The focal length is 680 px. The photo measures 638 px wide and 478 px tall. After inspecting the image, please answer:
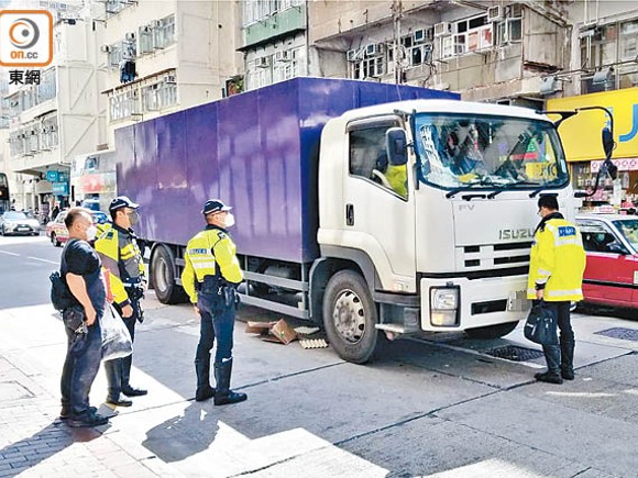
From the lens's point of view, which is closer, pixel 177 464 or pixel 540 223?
pixel 177 464

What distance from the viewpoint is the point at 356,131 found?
7.46 meters

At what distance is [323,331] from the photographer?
933cm

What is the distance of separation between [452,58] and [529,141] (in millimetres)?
14078

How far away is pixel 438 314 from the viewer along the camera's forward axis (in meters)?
6.64

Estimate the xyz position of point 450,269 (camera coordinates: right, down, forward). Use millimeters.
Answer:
(1281, 300, 6673)

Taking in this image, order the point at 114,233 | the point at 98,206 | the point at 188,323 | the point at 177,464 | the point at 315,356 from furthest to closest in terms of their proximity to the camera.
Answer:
the point at 98,206 → the point at 188,323 → the point at 315,356 → the point at 114,233 → the point at 177,464

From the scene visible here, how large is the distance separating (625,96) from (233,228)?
1220cm

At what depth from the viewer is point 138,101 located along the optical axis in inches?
1483

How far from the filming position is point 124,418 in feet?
19.5

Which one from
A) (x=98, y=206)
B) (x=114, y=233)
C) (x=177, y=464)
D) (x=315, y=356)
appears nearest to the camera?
(x=177, y=464)

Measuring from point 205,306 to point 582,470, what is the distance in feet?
10.9

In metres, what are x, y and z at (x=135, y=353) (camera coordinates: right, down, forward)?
(-2.25, 1.41, 8.40)

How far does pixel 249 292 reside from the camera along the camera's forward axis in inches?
375

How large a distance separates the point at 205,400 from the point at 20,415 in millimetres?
1587

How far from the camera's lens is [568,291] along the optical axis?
6.67 metres

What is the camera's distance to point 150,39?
3631cm

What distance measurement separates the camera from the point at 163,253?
1204 centimetres

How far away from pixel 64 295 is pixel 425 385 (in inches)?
137

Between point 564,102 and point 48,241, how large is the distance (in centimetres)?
2318

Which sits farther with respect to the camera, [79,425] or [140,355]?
[140,355]

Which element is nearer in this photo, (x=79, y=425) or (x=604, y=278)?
(x=79, y=425)

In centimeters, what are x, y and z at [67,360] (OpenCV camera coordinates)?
(-208, 101, 565)
